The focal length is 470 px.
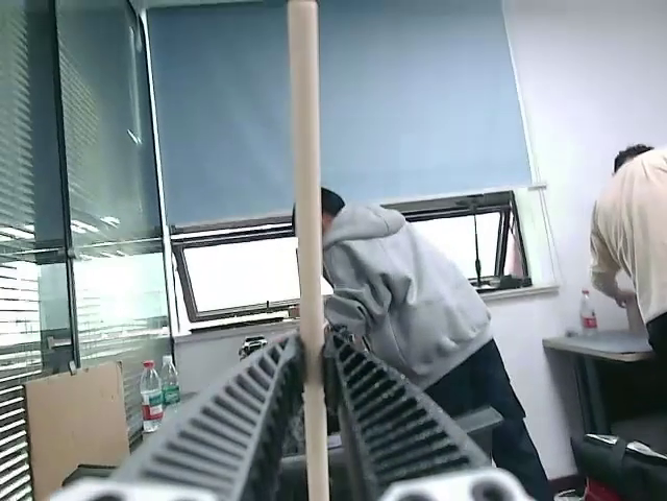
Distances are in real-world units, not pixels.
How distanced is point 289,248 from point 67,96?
1.136m

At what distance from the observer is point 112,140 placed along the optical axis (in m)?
1.508

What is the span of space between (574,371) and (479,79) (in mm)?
1524

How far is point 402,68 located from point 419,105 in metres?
0.198

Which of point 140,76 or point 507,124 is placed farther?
point 507,124

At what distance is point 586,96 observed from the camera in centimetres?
247.7

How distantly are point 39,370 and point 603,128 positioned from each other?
8.746 feet

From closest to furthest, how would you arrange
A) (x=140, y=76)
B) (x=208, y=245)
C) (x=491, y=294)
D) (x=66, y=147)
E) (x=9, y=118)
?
(x=9, y=118) → (x=66, y=147) → (x=140, y=76) → (x=208, y=245) → (x=491, y=294)

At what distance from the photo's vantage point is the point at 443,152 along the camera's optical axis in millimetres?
2269

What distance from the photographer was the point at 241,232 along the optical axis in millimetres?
2127

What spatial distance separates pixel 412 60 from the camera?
228.3 cm

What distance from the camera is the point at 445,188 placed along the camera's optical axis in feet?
7.401

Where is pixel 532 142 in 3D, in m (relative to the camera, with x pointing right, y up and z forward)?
(1.005, 0.550, 2.395)

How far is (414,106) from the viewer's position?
2263mm

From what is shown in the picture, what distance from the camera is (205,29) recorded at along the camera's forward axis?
209.5 centimetres

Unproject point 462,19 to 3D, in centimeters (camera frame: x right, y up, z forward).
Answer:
(63.9, 115.0, 235.0)

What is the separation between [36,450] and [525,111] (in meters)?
2.386

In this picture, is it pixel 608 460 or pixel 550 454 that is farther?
pixel 550 454

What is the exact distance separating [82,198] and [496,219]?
2.010 metres

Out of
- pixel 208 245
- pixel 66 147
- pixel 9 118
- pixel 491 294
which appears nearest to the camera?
pixel 9 118

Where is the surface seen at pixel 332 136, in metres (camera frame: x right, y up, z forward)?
(-0.003, 0.532, 2.182)

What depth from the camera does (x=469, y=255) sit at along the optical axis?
2.508m

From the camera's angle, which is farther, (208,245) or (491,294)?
(491,294)
